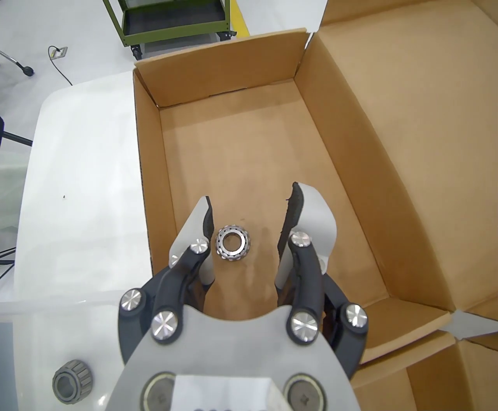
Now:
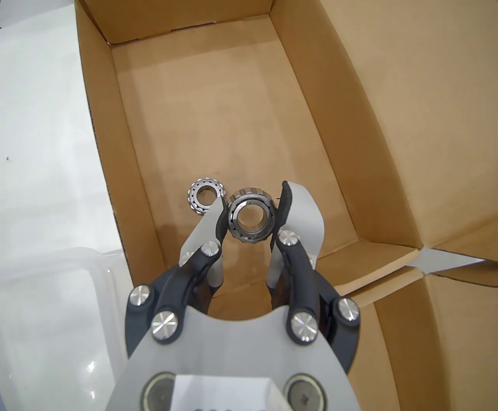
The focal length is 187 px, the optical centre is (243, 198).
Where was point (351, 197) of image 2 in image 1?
[378, 249]
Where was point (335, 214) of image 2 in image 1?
[361, 266]
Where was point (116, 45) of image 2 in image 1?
[163, 108]
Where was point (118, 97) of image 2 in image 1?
[162, 151]
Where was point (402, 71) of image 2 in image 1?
[422, 129]
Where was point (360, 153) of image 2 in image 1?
[384, 206]
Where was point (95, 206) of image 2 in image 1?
[132, 245]
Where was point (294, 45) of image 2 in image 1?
[316, 105]
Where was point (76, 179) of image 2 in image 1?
[120, 220]
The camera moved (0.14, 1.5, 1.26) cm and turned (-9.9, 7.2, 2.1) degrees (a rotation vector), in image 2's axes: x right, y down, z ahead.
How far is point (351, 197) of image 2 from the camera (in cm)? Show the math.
Match in image 1: (378, 249)
Lens distortion: too large to triangulate
Estimated depth ≈ 19.0 cm
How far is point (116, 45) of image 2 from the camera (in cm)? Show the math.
Match in image 1: (163, 108)
Lens distortion: too large to triangulate
Estimated depth ≈ 19.8 cm
